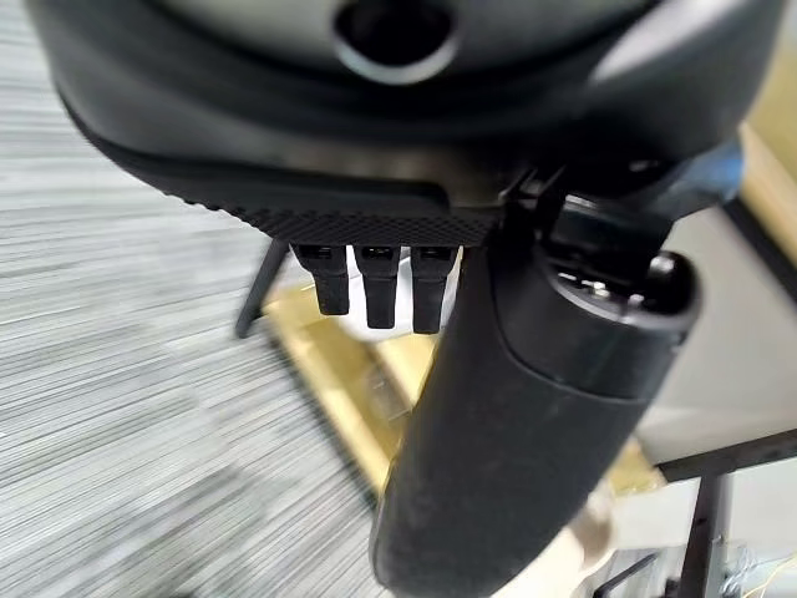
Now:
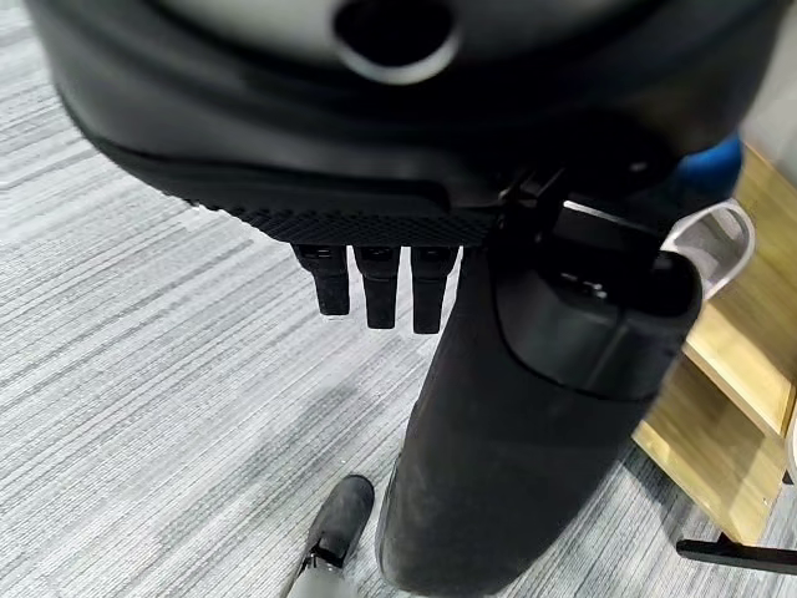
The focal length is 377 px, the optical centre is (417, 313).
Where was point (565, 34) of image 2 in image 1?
on the gripper
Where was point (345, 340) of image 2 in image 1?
[83, 302]
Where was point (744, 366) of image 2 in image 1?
hidden
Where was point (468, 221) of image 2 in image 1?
on the gripper
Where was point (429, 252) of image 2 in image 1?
on the gripper
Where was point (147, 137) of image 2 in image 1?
on the gripper
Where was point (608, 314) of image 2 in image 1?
on the gripper
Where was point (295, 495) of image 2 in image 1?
out of view
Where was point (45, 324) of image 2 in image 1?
out of view
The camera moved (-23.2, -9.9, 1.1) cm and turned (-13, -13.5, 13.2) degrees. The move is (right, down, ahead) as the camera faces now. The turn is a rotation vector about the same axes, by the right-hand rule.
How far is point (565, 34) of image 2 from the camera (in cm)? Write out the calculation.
Same point in image 1: it moves with the camera, so can't triangulate
Depth ≈ 3.8 cm
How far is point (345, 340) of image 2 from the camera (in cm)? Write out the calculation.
Same point in image 1: (83, 302)
Lens distortion: small
Corrected for the turn = (83, 302) rotated by (13, 13.5, -13.2) degrees = (210, 281)
Disparity in x = 210 − 345 = -135 px
Pixels from centre = 210 − 417 = -207 px
Depth = (focal length × move right − pixels from centre × move ahead) ÷ disparity = (377 × (-23.2) − (-207) × 1.1) ÷ (-135) = (-8746.4 − (-227.7)) ÷ (-135) = -8518.7 ÷ (-135) = 63.1 cm
